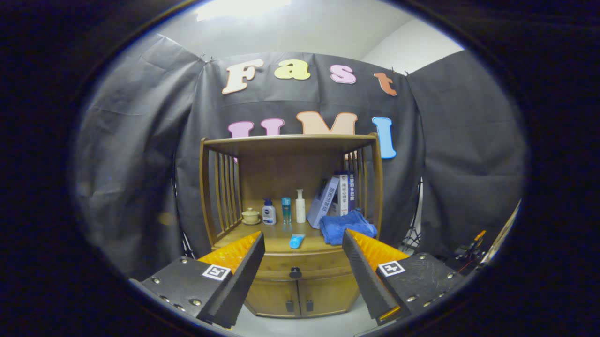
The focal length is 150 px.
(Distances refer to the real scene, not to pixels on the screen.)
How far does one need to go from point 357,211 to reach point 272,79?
1.001 metres

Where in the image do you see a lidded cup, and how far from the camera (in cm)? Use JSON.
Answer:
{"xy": [251, 216], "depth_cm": 64.2}

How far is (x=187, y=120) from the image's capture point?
670 millimetres

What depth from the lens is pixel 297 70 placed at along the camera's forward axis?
2.683 feet

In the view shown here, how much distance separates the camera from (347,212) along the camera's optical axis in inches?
23.90

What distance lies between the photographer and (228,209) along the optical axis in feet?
1.927

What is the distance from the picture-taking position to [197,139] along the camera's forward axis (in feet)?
2.313

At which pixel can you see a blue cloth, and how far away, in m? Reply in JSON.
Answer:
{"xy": [345, 223], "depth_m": 0.497}

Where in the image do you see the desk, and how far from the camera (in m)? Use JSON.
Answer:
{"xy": [276, 236], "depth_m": 0.530}

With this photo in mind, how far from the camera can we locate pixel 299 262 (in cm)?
39.1

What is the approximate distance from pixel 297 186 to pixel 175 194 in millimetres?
685

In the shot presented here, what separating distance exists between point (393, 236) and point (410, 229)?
0.766ft

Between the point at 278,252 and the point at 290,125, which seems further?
the point at 290,125

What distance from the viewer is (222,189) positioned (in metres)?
0.539

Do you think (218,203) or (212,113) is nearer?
(218,203)

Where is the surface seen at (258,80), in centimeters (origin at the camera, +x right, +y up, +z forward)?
(-29.4, 70.7, 79.1)

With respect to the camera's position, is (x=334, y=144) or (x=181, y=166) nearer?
(x=334, y=144)

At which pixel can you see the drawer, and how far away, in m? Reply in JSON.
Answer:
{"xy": [300, 263], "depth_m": 0.391}

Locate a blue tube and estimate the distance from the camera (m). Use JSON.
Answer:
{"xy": [296, 241], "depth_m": 0.427}

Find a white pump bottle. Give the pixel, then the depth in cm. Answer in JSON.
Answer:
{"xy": [300, 206], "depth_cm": 70.6}

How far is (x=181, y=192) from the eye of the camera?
0.626 metres

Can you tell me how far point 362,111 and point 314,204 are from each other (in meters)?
0.722

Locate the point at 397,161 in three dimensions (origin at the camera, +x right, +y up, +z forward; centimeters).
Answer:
(61.1, 10.2, 86.6)
